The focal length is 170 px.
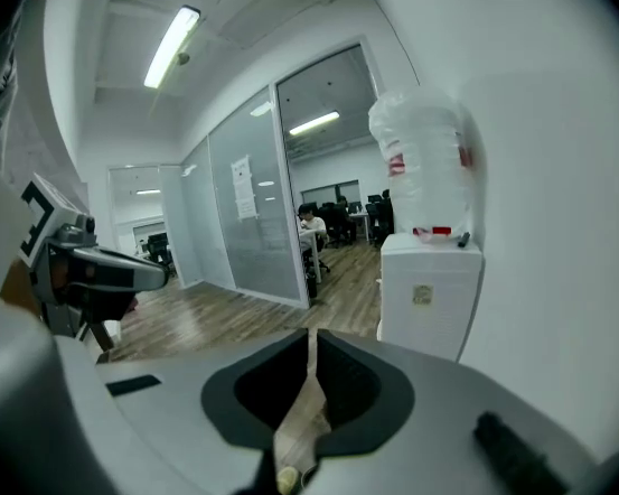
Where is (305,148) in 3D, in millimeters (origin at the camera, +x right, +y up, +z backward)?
(-143, 2957, -4629)

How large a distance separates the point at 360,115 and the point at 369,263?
3.105m

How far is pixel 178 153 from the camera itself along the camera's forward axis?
2578 mm

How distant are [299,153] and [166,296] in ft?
16.392

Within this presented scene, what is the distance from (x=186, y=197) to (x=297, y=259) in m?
2.642

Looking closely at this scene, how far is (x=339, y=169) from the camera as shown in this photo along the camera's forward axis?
4518 millimetres

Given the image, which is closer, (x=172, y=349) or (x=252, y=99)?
(x=172, y=349)

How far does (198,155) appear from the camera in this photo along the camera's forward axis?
220.2 cm

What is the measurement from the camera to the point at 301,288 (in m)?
1.720

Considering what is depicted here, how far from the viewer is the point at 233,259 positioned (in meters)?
2.258

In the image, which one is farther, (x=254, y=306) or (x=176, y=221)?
(x=176, y=221)

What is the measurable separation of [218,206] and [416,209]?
7.790 ft

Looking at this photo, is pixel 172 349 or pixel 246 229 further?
pixel 246 229

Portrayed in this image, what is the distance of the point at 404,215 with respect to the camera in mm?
469

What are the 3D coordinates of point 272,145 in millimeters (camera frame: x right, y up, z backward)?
(-358, 984, -1466)

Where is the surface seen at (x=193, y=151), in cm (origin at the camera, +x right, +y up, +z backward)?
(-193.7, 158.7, -228.1)

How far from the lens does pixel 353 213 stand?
4.720 metres

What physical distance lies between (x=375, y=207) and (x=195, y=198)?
140.47 inches

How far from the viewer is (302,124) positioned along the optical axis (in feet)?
10.361

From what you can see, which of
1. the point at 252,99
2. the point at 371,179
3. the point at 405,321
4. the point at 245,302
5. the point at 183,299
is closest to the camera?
the point at 405,321

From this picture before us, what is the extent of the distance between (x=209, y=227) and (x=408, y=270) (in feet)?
8.956

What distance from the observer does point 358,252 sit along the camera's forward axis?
11.599 feet

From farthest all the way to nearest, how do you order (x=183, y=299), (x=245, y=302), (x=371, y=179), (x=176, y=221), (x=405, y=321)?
(x=371, y=179) > (x=176, y=221) > (x=183, y=299) > (x=245, y=302) > (x=405, y=321)
